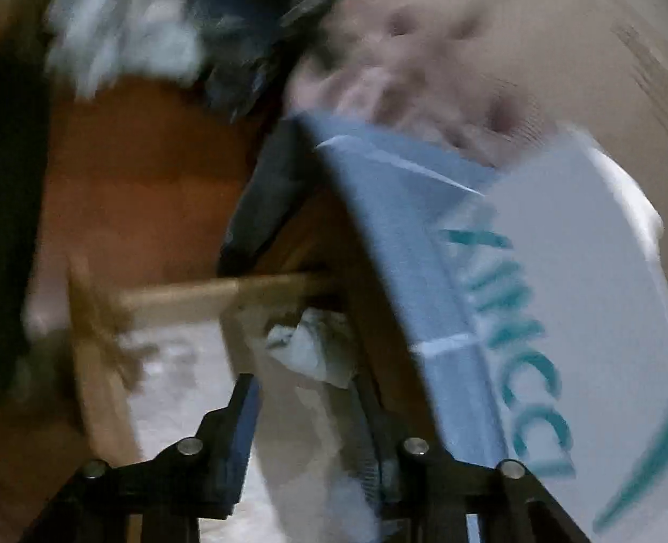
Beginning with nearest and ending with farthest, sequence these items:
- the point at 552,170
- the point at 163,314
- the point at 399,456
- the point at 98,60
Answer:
the point at 399,456
the point at 552,170
the point at 163,314
the point at 98,60

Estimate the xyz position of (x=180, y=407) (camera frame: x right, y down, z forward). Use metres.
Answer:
(-0.143, 0.127, 0.266)

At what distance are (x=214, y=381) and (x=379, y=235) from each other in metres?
0.230

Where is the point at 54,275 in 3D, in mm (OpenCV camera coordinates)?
(-502, -5, 439)

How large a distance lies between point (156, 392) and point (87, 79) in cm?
91.4

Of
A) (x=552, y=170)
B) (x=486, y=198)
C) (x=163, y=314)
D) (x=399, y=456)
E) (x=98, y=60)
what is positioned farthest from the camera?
(x=98, y=60)

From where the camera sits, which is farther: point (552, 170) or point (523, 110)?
point (523, 110)

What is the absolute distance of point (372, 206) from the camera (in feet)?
0.574

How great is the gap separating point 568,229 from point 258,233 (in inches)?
11.59

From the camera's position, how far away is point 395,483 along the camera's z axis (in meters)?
0.065

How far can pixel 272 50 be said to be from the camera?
2.282 feet

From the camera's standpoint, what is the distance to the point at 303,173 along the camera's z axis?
0.266 metres

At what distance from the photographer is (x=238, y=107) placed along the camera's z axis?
0.827m

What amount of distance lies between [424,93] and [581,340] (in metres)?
0.498

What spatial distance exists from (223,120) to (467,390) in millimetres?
947

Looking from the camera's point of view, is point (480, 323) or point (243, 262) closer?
point (480, 323)

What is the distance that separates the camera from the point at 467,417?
0.144 meters

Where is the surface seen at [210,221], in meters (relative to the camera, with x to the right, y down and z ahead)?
(-0.267, -0.112, 0.679)

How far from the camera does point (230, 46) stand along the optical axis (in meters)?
0.656

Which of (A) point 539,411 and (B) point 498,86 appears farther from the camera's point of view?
(B) point 498,86

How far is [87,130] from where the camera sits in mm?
597

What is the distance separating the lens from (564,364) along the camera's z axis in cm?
13.2

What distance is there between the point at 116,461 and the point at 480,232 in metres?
0.244
